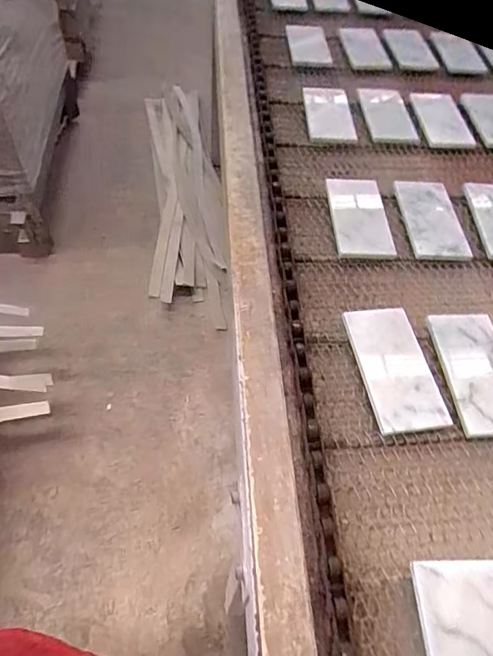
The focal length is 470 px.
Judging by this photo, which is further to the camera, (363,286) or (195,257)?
(195,257)

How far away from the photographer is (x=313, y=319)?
0.60 metres

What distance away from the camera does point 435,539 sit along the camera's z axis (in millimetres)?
463

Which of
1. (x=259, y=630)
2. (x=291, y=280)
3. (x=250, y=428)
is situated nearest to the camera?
(x=259, y=630)

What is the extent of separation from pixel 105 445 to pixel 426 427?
104.2 cm

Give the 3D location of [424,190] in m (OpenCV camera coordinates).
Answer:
(0.285, -0.221, 0.756)

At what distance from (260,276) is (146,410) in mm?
901

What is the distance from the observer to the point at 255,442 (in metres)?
0.49

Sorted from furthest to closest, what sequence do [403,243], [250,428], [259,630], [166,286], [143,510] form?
1. [166,286]
2. [143,510]
3. [403,243]
4. [250,428]
5. [259,630]

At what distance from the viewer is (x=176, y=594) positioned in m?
1.12

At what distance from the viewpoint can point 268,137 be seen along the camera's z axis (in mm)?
828

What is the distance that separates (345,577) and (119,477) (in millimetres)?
983

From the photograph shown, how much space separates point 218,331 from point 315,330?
1.02m

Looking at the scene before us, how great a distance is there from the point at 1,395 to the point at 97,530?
16.44 inches

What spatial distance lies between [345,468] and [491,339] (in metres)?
0.26

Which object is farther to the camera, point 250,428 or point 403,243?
point 403,243

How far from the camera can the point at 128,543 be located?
118.4 centimetres

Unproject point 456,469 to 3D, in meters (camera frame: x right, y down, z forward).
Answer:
(0.224, 0.151, 0.503)

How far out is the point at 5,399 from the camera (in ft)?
3.77

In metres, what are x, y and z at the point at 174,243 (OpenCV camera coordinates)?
(-0.279, -0.327, 1.824)

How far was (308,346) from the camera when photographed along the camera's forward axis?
57.0cm

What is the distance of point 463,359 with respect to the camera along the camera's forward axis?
21.94 inches

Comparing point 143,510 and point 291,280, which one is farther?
point 143,510
